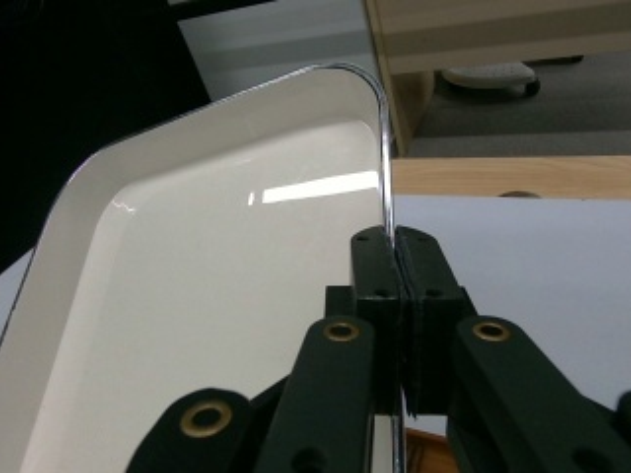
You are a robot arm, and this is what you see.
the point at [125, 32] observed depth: 4.3 feet
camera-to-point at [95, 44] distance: 4.1 feet
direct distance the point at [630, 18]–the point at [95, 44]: 4.7 feet
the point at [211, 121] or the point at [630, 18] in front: the point at [211, 121]
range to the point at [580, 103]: 4.9 feet
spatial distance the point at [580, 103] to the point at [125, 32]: 5.1 feet
